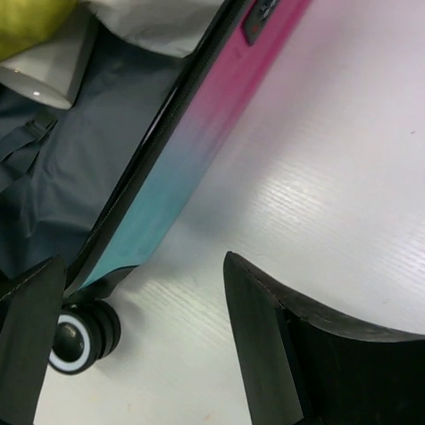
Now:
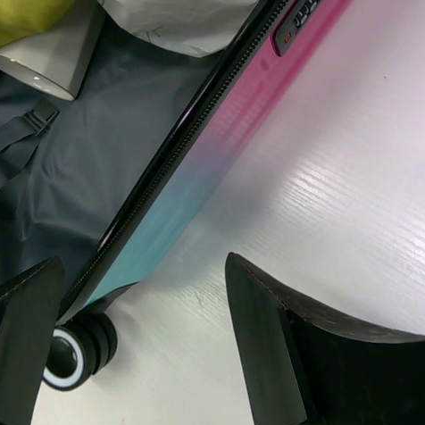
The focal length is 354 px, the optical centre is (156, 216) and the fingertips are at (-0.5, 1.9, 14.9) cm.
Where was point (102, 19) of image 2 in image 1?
[96, 28]
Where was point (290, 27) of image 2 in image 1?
[256, 19]
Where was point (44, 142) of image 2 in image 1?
[44, 148]
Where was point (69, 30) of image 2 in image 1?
[66, 42]
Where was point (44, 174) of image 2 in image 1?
[46, 175]
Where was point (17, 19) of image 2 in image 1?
[22, 28]
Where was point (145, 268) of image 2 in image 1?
[144, 251]
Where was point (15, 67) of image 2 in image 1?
[18, 79]
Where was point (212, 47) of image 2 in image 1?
[193, 46]
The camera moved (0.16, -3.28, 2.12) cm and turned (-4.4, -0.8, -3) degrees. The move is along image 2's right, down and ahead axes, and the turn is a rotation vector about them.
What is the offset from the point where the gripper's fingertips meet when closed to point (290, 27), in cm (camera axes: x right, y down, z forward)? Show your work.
Match in image 1: (256, 19)
Lens distortion: small
Corrected for the turn = (256, 19) rotated by (4.4, 0.8, 3) degrees = (278, -13)
Shift in y = -13 − 27 = -40 px
Pixels from centre = -13 − 216 = -229 px
Depth = (focal length × move down − pixels from centre × move ahead) ÷ shift = (354 × (-3.28) − (-229) × 2.12) ÷ (-40) = (-1161.12 − (-485.48)) ÷ (-40) = -675.64 ÷ (-40) = 16.9 cm
Right of the camera ≈ 6.5 cm
Down from the camera ≈ -9.2 cm
Offset = (right, down, depth) − fingertips = (6.5, -9.2, 16.9) − (-0.5, 1.9, 14.9) = (7.0, -11.1, 2.0) cm
Between the fingers? no
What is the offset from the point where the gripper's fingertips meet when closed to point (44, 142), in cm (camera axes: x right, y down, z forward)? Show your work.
Match in image 1: (44, 148)
Lens distortion: small
Corrected for the turn = (44, 148) rotated by (4.4, 0.8, 3) degrees = (52, 114)
Shift in y = 114 − 142 = -28 px
Pixels from centre = 114 − 216 = -102 px
Depth = (focal length × move down − pixels from centre × move ahead) ÷ shift = (354 × (-3.28) − (-102) × 2.12) ÷ (-28) = (-1161.12 − (-216.24)) ÷ (-28) = -944.88 ÷ (-28) = 33.7 cm
Right of the camera = (x − centre x) × depth ÷ focal length = (44 − 156) × 33.7 ÷ 354 = -10.7 cm
Down from the camera = (y − centre y) × depth ÷ focal length = (142 − 216) × 33.7 ÷ 354 = -7.0 cm
Offset = (right, down, depth) − fingertips = (-10.7, -7.0, 33.7) − (-0.5, 1.9, 14.9) = (-10.2, -8.9, 18.8) cm
Between the fingers? no
